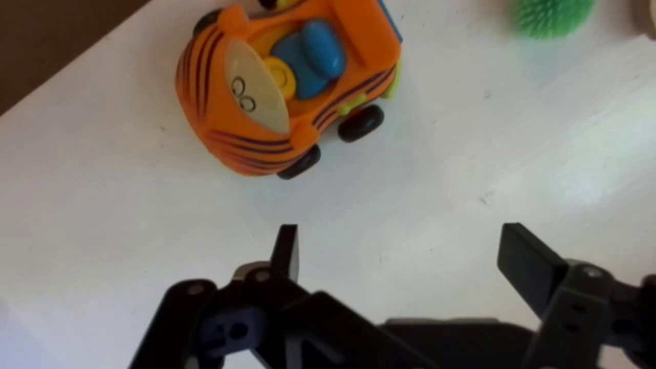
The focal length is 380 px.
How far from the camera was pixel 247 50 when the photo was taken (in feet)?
0.543

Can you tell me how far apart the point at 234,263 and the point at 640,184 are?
268 mm

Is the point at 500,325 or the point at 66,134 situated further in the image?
the point at 66,134

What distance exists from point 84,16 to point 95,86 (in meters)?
1.063

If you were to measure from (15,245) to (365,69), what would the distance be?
0.267 meters

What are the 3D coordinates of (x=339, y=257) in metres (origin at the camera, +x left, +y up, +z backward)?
(-0.006, -0.047, -0.255)

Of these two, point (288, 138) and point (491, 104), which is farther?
point (491, 104)

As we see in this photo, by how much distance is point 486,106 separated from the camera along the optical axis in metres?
0.232

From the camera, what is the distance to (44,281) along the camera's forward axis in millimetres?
265

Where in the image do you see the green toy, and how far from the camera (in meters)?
(553, 15), 0.197 meters

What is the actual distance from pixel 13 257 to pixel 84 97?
0.126m

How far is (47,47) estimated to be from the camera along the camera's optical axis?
1073 mm

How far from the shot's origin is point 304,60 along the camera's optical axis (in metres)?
0.183

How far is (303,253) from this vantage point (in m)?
0.255

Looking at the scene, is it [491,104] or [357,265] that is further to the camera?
[357,265]

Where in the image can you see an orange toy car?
(286, 86)

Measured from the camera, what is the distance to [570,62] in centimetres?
22.5

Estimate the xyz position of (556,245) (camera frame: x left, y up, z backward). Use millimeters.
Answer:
(-149, -39, -248)

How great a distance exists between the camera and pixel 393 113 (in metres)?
0.234
